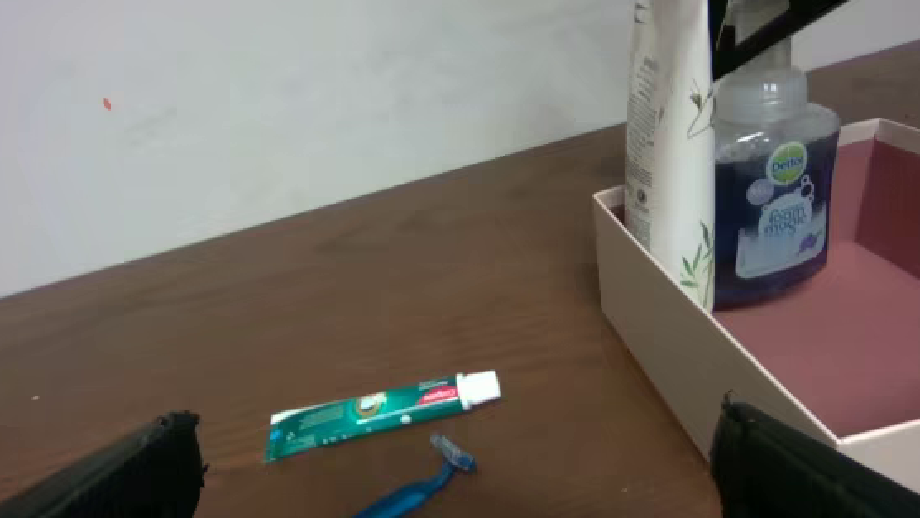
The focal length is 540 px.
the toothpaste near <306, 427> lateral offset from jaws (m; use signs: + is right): -0.084
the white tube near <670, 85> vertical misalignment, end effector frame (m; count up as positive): +0.031
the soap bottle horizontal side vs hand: right
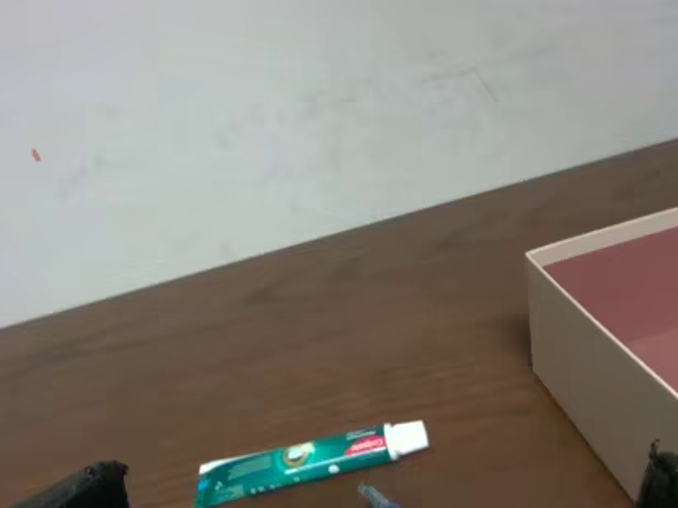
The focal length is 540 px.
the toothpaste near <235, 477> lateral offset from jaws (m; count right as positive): -0.084
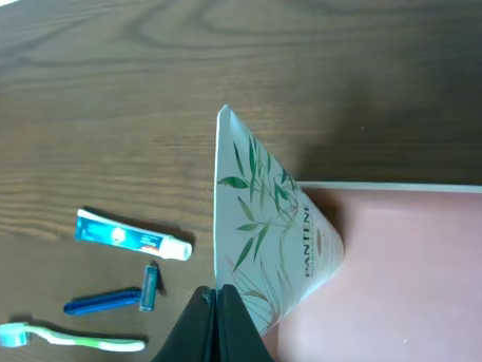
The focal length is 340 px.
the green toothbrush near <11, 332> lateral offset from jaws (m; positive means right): -0.225
